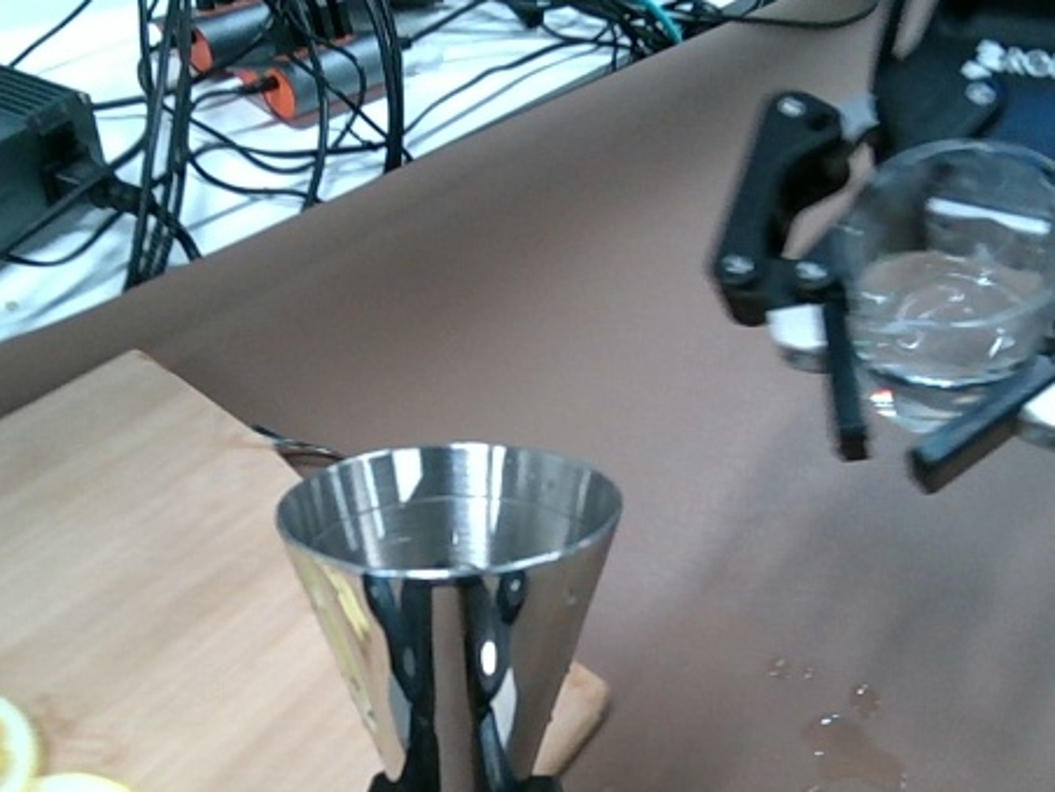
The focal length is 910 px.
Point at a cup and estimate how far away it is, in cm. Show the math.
Location: (958, 241)
Edge pixels: (946, 141), (981, 395)
Size in pixels = √((981 − 946)² + (395 − 141)²) = 256 px
True size ≈ 5.7 cm
Depth = focal length × true size / size in pixels = 910 × 5.7 / 256 = 20.3 cm
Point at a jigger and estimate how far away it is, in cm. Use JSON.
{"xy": [386, 533], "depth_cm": 14.2}
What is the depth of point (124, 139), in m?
0.500
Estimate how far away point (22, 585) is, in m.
0.291
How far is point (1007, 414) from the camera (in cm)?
20.3
